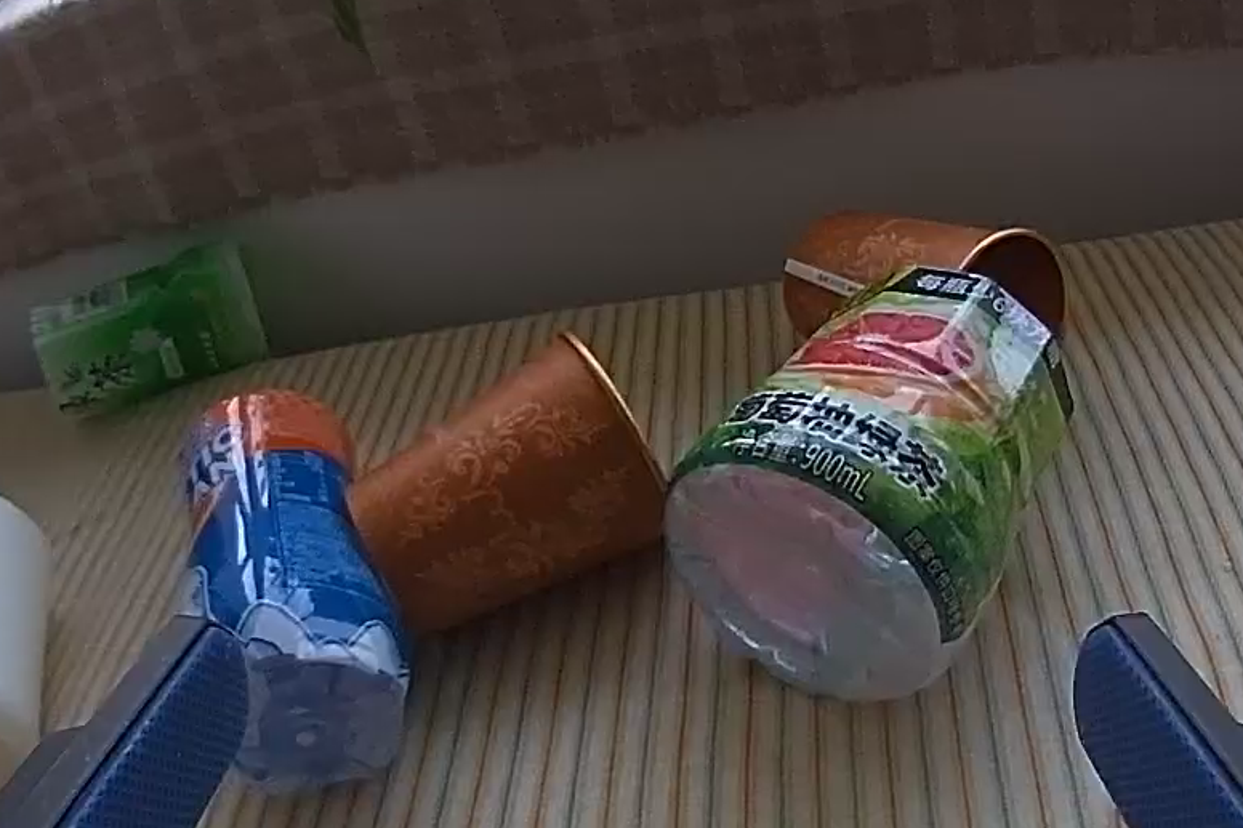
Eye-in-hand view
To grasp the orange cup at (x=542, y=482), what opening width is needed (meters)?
Maybe 0.058 m.

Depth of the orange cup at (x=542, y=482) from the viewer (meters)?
0.272 m, roughly.

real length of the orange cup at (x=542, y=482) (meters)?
It measures roughly 0.085 m.

